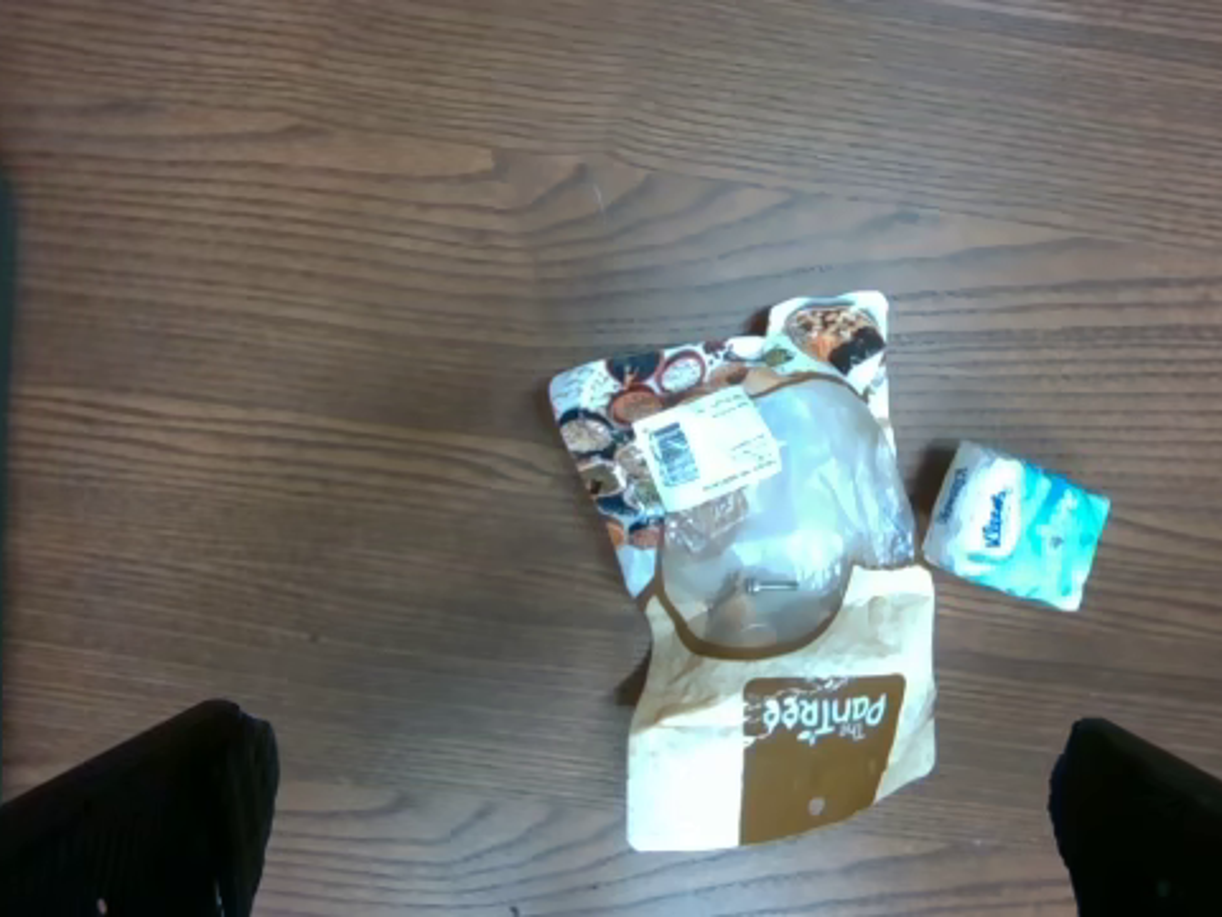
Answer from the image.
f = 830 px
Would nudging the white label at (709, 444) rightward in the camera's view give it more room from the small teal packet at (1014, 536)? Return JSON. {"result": "no"}
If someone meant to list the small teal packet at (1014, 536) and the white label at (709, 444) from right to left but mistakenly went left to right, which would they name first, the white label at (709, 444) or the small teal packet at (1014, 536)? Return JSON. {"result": "the white label"}
